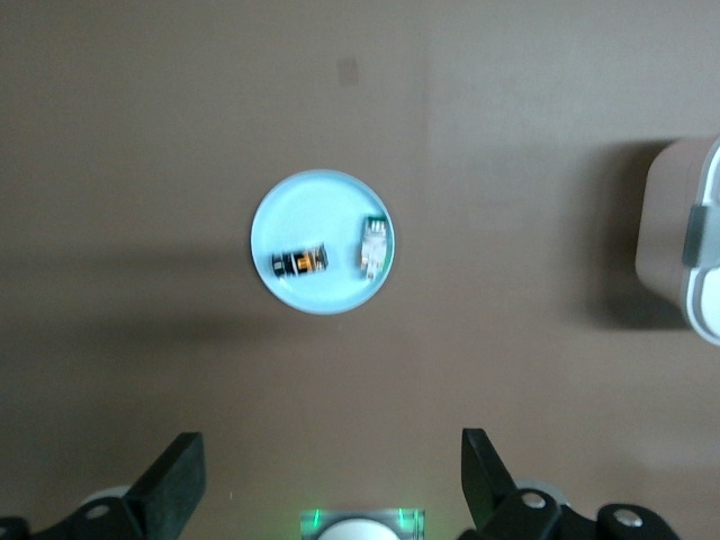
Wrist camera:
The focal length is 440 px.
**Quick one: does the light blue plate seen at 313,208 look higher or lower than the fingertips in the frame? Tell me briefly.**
In the frame, the light blue plate seen at 313,208 appears higher than the fingertips.

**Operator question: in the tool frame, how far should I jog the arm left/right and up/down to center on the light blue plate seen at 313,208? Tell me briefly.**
Go 2.2 in to the left and 4.4 in up.

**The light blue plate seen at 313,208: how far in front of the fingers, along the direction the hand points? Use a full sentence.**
Along where the gripper points, the separation between its tips and the light blue plate seen at 313,208 is 16.3 in.

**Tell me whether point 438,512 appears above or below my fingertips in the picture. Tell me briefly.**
In the picture, point 438,512 is below the fingertips.

